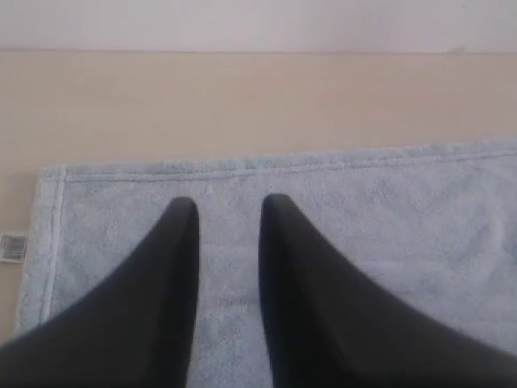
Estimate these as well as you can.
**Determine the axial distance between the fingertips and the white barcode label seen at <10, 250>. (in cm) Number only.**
24.1

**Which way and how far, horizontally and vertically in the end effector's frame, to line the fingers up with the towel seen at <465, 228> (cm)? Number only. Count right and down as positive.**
(18.9, 16.6)

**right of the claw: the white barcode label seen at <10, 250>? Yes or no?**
no

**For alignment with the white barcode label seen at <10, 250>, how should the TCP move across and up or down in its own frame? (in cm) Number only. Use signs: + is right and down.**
(-16.5, 16.2)

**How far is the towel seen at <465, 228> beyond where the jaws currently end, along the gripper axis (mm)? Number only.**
276

